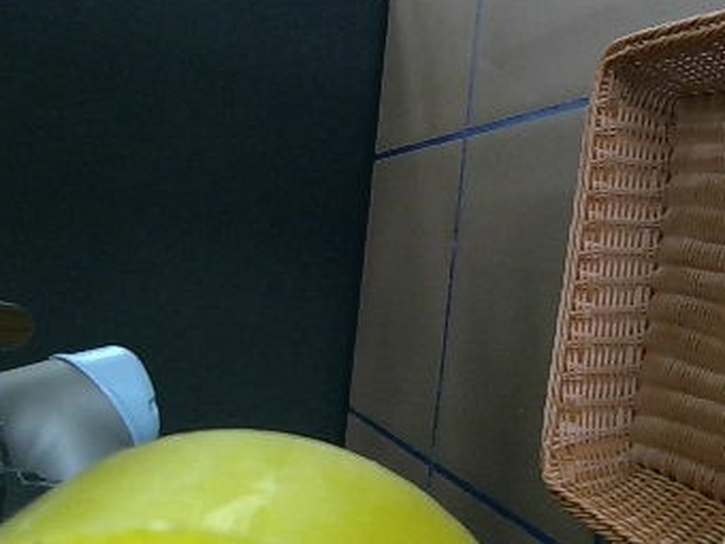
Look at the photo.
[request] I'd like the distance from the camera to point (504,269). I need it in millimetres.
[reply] About 1029 millimetres
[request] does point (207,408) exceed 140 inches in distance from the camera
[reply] No
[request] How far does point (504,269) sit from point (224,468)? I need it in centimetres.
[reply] About 91.3 centimetres
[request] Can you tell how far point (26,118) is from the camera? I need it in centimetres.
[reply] About 144.0 centimetres
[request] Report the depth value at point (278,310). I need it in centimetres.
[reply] About 154.6 centimetres
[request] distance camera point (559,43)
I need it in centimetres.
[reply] About 95.1 centimetres
